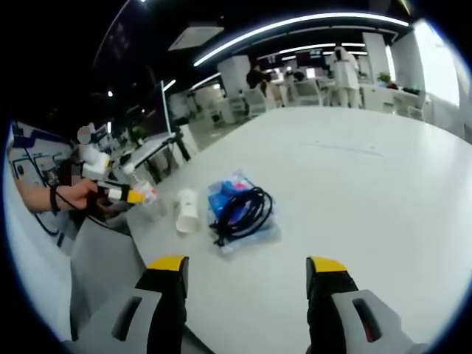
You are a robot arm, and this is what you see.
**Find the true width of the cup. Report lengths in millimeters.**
approx. 40 mm

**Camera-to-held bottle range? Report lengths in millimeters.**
approx. 343 mm

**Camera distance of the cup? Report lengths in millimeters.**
approx. 295 mm

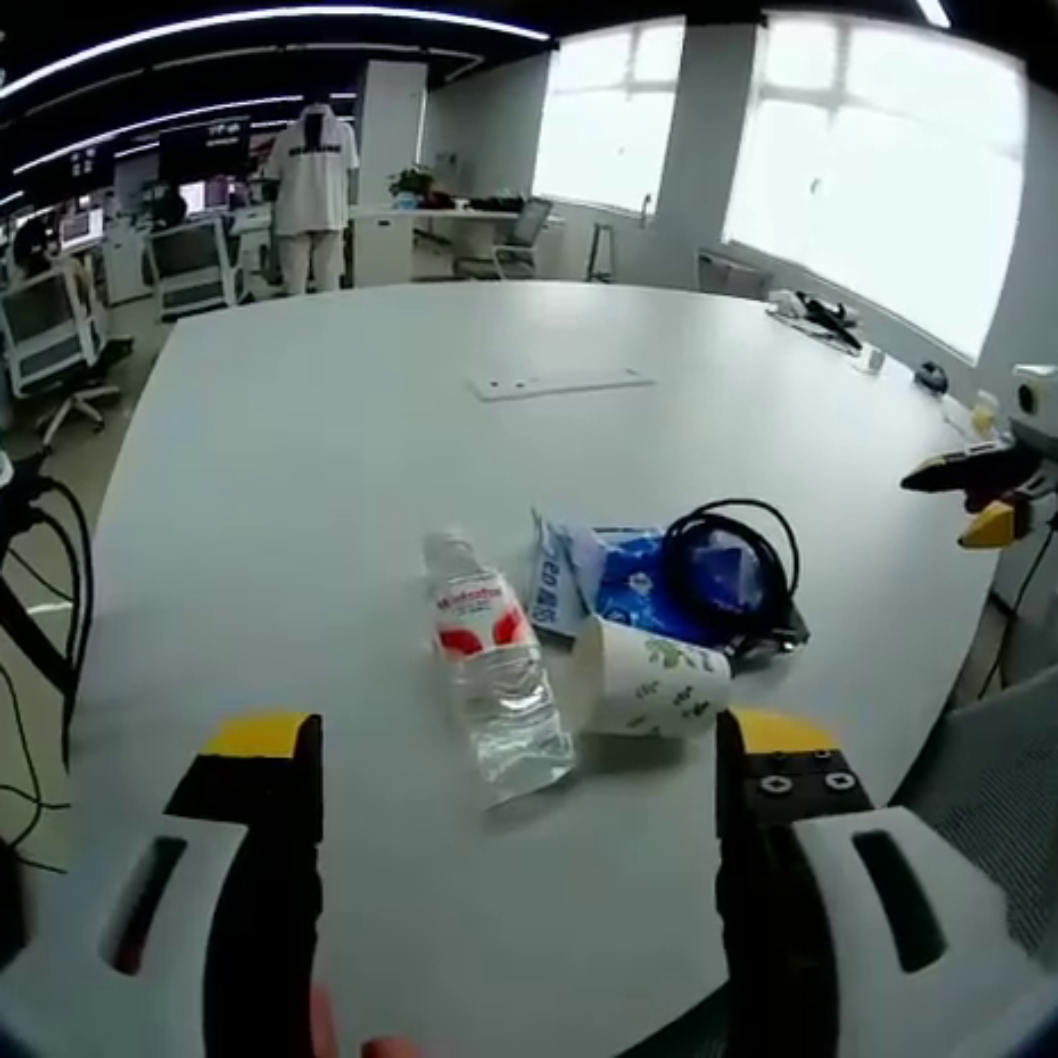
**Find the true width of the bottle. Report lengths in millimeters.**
approx. 51 mm

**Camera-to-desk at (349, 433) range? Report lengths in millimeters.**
approx. 478 mm

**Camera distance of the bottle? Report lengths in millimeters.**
approx. 231 mm

